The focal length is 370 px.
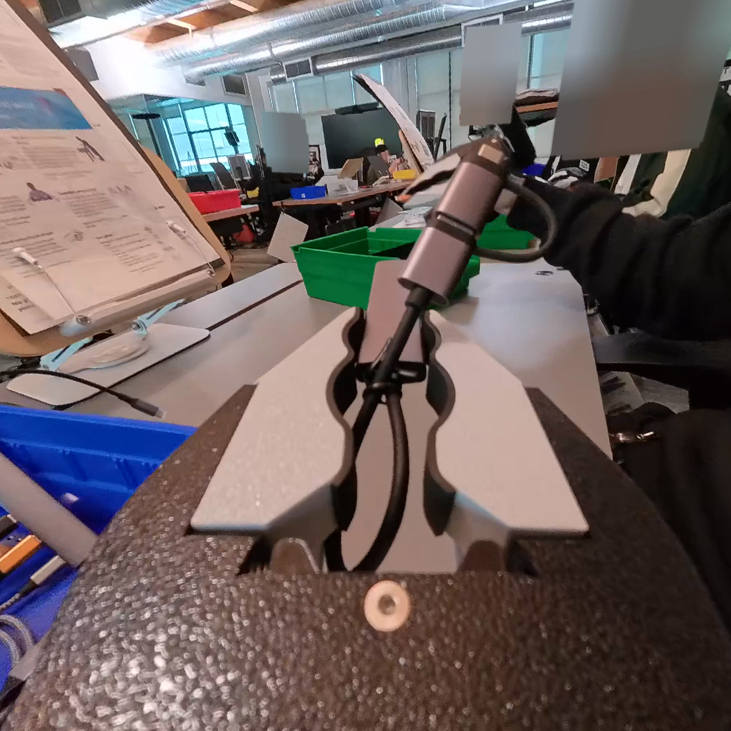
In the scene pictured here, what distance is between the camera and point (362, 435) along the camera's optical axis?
118 millimetres

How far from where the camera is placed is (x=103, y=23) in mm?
4217

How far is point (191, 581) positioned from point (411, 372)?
0.08m

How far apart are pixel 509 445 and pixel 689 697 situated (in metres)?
0.04

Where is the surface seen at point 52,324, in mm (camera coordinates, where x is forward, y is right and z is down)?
(403, -318, -44)

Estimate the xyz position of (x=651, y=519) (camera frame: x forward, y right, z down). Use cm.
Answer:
(6.2, 5.1, 2.7)

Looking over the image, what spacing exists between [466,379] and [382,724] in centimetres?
7.0

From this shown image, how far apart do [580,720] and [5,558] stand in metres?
0.34

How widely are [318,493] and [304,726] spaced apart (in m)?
0.03

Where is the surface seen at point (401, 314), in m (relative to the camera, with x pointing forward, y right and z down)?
(0.125, 0.013, -0.018)

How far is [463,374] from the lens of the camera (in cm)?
9.8

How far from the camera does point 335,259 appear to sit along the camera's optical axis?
627mm

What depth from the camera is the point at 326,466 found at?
7.6cm

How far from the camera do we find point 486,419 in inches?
3.32

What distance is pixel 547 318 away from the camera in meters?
0.53

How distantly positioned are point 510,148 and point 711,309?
1.006 ft

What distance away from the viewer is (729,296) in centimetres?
36.2

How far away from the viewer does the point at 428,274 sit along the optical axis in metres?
0.11
